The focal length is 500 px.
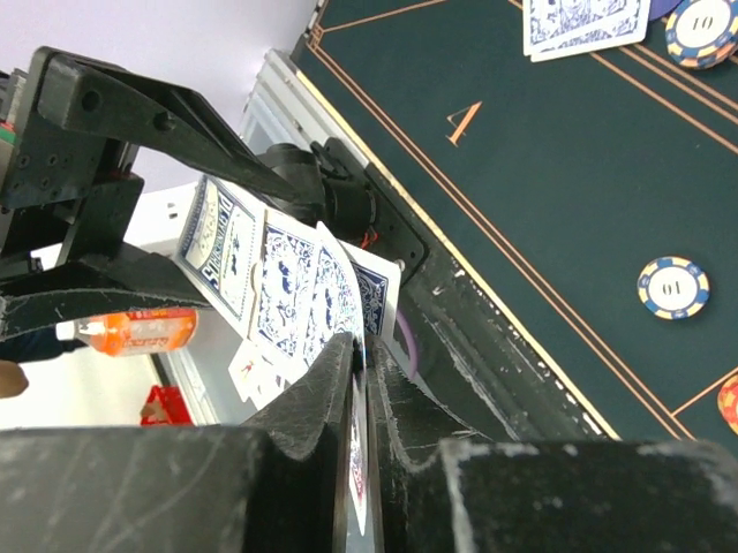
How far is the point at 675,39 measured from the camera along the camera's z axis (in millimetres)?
317

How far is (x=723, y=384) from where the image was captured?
32.1cm

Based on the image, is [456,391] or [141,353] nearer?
[456,391]

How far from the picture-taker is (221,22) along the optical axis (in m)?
0.620

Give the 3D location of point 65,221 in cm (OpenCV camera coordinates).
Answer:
(-14.2, -2.5, 23.0)

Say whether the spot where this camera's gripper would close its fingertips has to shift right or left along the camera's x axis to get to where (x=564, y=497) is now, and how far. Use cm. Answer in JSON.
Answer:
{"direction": "right", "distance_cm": 1.6}

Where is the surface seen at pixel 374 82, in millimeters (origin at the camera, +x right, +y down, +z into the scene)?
(5, -210, 544)

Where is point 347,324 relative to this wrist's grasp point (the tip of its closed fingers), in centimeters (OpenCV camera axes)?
(-0.3, -1.3, 1.2)

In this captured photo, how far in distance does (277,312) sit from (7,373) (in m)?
1.412

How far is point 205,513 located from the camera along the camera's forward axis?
0.030m

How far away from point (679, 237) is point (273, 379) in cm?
51.0

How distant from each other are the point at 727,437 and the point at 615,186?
0.601 feet

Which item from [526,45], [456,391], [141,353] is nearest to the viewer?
[526,45]

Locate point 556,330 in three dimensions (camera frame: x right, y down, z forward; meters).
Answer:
(0.150, 0.043, 0.402)

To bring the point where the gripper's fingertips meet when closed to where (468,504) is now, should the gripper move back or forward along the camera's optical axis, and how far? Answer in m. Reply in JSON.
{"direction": "back", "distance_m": 0.112}

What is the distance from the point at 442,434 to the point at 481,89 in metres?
0.426

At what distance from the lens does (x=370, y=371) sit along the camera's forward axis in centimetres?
11.7

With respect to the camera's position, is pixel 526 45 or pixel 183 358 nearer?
pixel 526 45

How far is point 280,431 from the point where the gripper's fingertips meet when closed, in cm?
7.1

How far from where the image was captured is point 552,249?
40.3 centimetres

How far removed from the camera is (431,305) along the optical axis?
49.0 centimetres

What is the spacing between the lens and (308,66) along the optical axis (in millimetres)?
625

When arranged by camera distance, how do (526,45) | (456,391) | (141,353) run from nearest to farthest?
(526,45) → (456,391) → (141,353)

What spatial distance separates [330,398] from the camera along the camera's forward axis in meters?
0.095

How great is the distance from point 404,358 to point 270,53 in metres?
0.456

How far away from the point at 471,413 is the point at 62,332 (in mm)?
617
